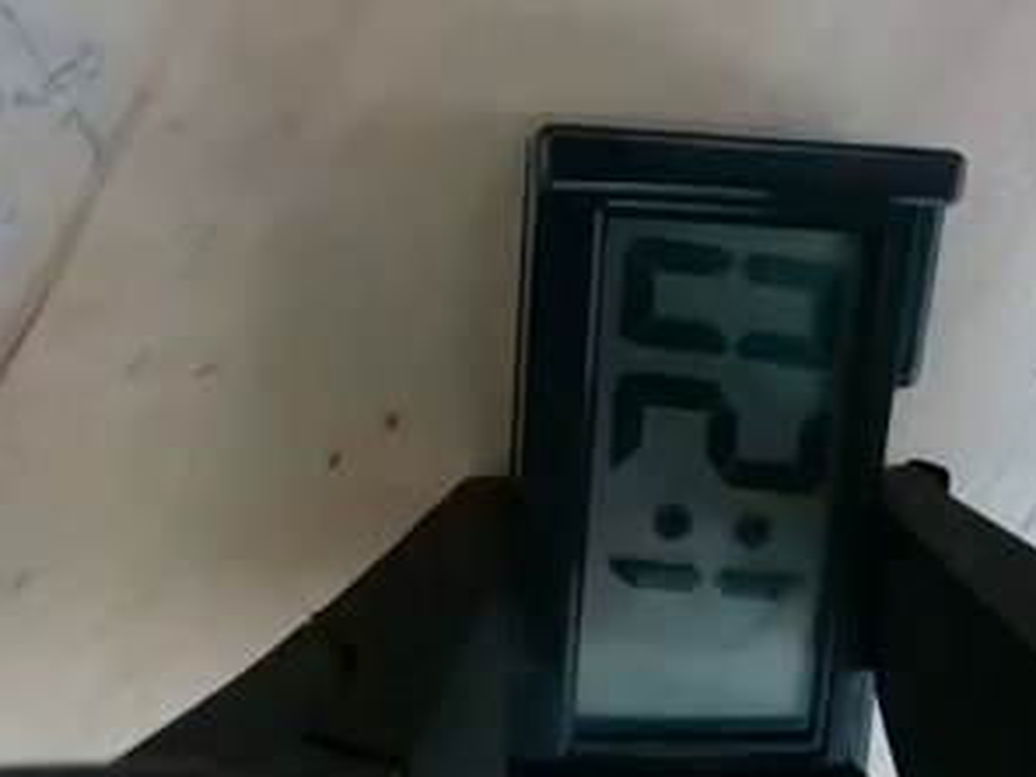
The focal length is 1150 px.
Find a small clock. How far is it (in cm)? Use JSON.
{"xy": [708, 477], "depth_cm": 9.8}
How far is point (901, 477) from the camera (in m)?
0.102
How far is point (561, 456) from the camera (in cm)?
9.6
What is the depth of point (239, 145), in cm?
9.9
